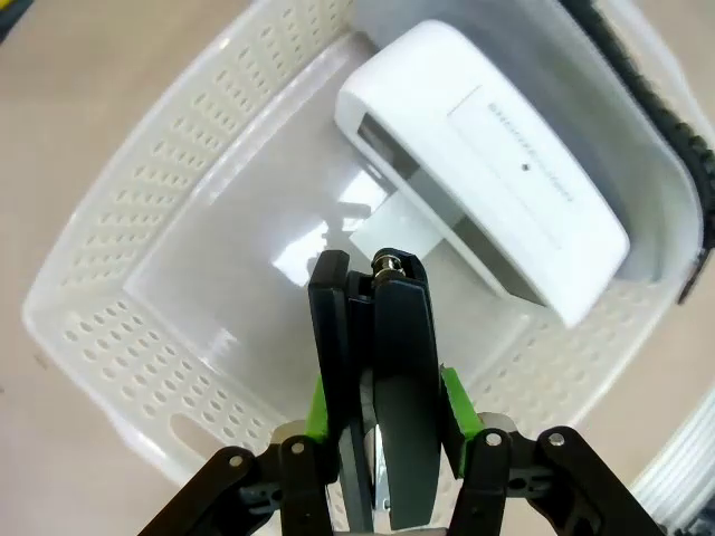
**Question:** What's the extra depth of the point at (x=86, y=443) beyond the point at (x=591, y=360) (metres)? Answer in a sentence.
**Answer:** That's about 0.050 metres.

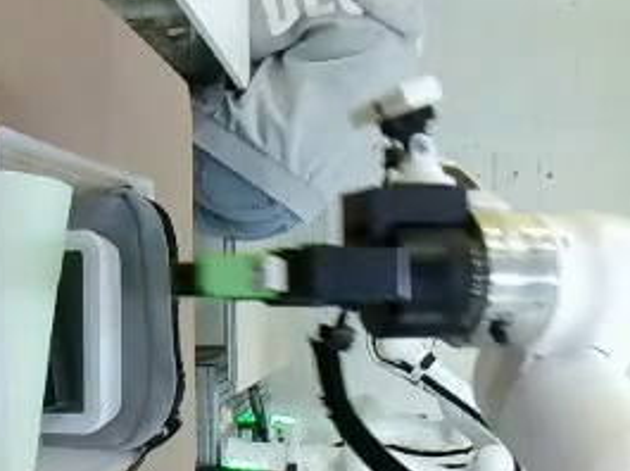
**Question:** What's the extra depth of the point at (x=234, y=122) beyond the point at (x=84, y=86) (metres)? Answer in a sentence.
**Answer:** That's about 0.856 metres.

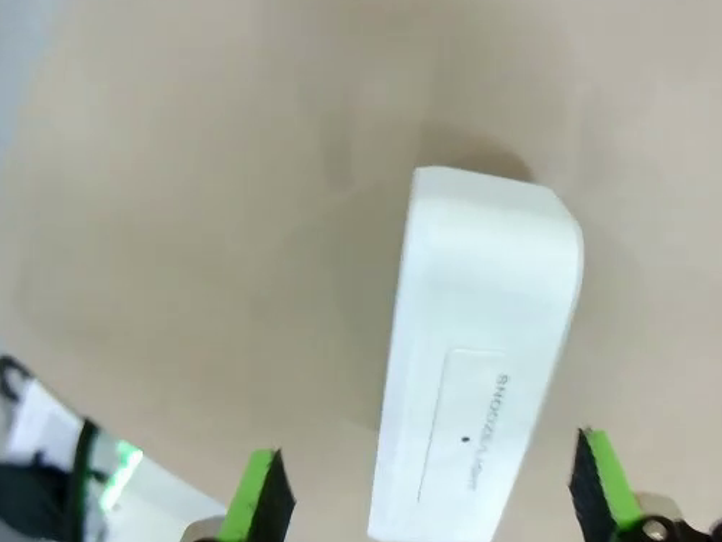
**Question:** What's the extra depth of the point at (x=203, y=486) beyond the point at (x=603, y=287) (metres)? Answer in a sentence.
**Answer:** That's about 0.085 metres.

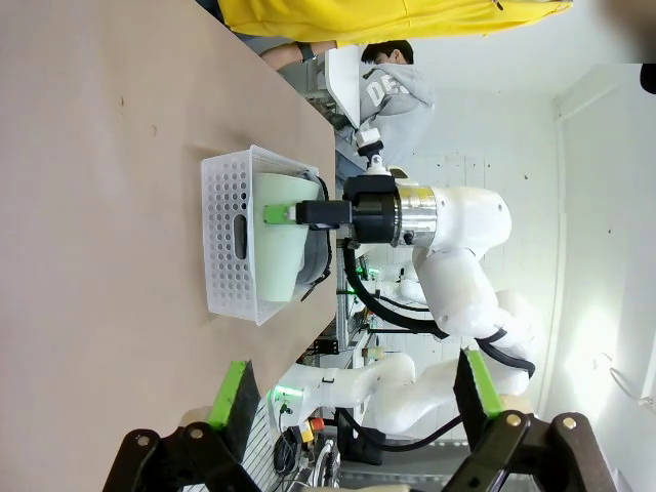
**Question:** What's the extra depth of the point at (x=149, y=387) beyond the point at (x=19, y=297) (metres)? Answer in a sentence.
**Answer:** That's about 0.137 metres.

